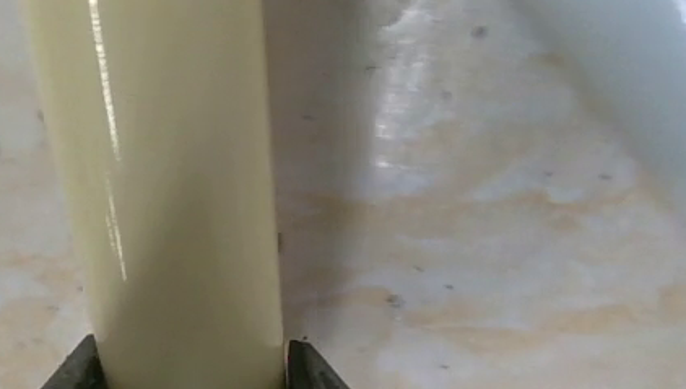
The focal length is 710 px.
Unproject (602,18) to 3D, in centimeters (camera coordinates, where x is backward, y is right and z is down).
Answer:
(-10.7, 3.5, -2.4)

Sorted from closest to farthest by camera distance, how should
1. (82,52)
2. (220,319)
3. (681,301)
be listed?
(82,52) → (220,319) → (681,301)

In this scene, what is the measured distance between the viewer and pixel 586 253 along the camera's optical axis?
0.488ft

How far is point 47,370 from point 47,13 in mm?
101

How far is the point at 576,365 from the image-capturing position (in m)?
0.166

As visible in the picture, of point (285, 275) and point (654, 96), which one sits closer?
point (654, 96)

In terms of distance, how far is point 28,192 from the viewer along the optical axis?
13.0 centimetres

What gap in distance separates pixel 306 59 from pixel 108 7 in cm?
4.3

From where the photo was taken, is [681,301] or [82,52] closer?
[82,52]

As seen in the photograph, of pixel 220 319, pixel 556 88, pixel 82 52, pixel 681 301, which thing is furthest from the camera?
pixel 681 301

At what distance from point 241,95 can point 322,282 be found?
6.2 centimetres

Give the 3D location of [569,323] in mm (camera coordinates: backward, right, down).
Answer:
(-159, 48, 28)

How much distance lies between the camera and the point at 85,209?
3.90 inches

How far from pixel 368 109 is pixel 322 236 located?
28 mm

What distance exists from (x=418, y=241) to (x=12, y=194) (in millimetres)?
81

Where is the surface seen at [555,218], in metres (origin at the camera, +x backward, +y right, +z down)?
(-0.144, 0.040, 0.005)

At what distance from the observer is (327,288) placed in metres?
0.149

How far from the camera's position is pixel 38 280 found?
0.142 meters

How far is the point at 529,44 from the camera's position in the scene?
0.406ft

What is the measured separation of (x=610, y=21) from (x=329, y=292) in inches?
2.89

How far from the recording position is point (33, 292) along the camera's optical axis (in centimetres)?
14.3

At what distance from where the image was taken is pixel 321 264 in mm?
145

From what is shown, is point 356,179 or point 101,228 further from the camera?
point 356,179
